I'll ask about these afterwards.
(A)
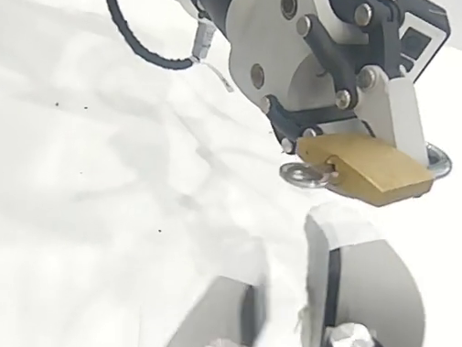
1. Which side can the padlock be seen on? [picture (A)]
right
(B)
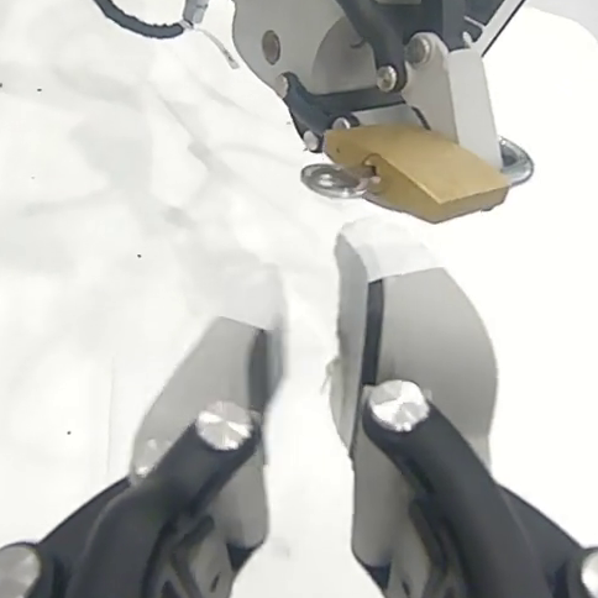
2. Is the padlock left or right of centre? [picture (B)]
right
